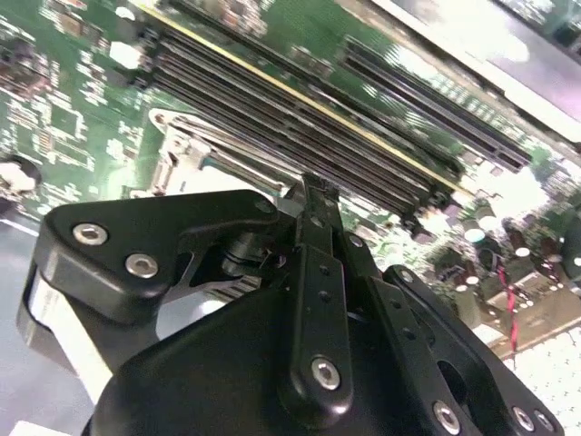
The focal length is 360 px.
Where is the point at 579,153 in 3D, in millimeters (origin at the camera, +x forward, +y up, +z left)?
(150, 26, -123)

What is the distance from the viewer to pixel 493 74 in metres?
0.07

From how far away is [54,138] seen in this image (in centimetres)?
18.8

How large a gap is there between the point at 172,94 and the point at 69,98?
5.6 centimetres

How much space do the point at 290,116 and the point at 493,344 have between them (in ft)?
0.53

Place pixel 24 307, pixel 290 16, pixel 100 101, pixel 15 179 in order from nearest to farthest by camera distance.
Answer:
1. pixel 24 307
2. pixel 290 16
3. pixel 100 101
4. pixel 15 179

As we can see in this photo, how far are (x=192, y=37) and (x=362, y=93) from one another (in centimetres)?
7.1

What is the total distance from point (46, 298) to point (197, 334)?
0.103ft

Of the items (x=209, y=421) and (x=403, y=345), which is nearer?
(x=209, y=421)

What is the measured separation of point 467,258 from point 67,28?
0.723ft

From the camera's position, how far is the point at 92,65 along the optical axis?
15.8 centimetres

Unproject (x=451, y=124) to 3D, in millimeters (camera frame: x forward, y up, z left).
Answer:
(141, 36, -64)

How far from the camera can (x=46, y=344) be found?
0.08m

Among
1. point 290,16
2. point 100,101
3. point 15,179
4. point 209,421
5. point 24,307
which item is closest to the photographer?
point 209,421

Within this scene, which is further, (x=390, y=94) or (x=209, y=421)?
(x=390, y=94)

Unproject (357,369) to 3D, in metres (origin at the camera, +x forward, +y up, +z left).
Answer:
(0.075, -0.032, -0.014)

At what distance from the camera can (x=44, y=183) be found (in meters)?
0.21

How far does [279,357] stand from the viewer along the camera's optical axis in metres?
0.07

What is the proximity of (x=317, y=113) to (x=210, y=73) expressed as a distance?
48 mm

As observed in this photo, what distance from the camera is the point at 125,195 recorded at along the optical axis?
8.10 inches

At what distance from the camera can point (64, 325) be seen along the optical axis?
0.07 m

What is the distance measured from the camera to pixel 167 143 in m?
0.17
